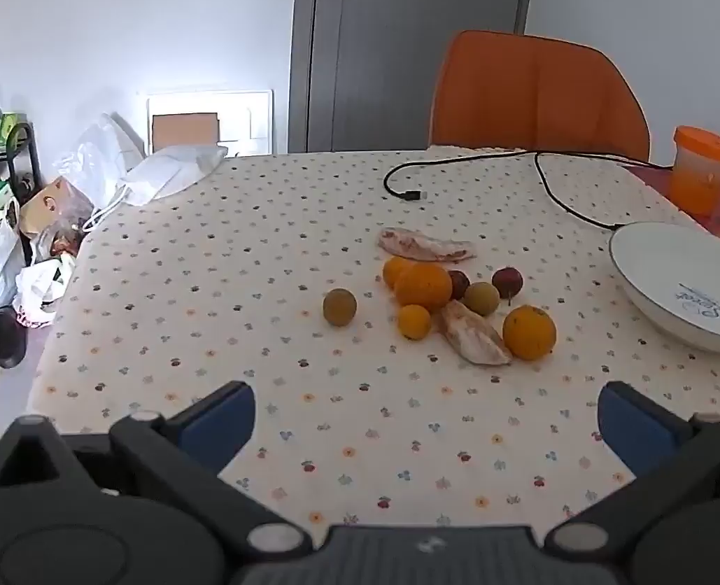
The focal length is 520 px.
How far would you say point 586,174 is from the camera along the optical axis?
0.665m

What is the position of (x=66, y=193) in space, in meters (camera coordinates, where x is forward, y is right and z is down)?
(1.572, -1.019, -0.318)

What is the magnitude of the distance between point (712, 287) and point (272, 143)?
1605 mm

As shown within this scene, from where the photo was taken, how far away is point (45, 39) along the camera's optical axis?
4.581 ft

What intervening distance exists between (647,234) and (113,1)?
1711mm

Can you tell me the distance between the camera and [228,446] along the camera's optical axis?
125mm

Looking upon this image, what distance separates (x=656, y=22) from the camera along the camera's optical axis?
3.502 feet

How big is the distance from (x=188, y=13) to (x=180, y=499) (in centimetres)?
178.3

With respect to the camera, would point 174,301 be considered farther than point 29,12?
No

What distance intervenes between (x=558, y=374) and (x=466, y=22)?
5.569 feet

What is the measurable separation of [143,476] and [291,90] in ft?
5.858

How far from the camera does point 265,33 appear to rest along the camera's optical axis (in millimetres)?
1580

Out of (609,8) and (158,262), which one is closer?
(158,262)

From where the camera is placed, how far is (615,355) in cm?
35.4

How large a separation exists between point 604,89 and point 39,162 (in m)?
1.815

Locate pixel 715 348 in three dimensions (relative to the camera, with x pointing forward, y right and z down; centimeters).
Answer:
(33.8, 27.3, 4.8)

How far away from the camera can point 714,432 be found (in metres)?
0.079

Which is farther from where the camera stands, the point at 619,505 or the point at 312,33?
the point at 312,33

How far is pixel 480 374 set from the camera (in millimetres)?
337

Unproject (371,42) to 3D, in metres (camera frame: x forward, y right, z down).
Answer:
(1.659, 0.020, -0.854)

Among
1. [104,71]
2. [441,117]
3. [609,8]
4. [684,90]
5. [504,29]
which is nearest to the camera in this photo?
[441,117]

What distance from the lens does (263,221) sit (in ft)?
1.630

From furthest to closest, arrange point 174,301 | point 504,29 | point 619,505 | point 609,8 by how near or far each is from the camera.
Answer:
1. point 504,29
2. point 609,8
3. point 174,301
4. point 619,505
